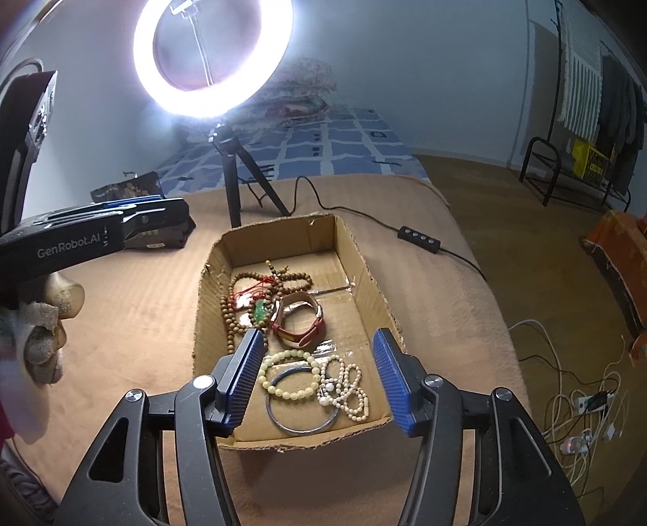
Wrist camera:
Question: Which is at a greater distance from the camera, the spot at [125, 350] or the spot at [462, 111]?
Answer: the spot at [462, 111]

Question: Which one is deeper in the image, the spot at [450, 245] or the spot at [310, 363]?
Answer: the spot at [450, 245]

Question: how far away is the spot at [330, 140] from the camera in this shot
Answer: 77.8 cm

Question: Roughly how far is the spot at [125, 350] from the spot at [462, 111] in the actual scene?
Answer: 190.7 cm

Question: is the camera less than 50 cm away from the spot at [146, 274]
(Y/N)
Answer: Y

Question: The spot at [450, 245] to the spot at [146, 274], how far?
Answer: 50.9 cm

Question: Say the depth of the spot at [252, 161].
Answer: 35.0 cm

